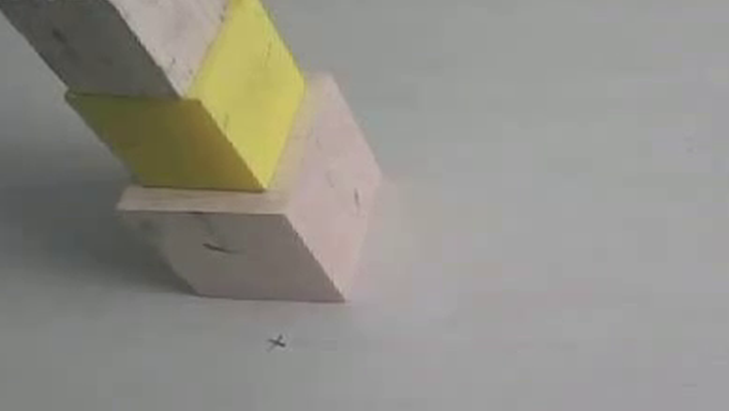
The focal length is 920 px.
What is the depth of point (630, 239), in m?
0.435
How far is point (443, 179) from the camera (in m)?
0.478
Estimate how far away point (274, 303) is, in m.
0.458
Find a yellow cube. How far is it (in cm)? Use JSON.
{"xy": [216, 137], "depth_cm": 36.0}
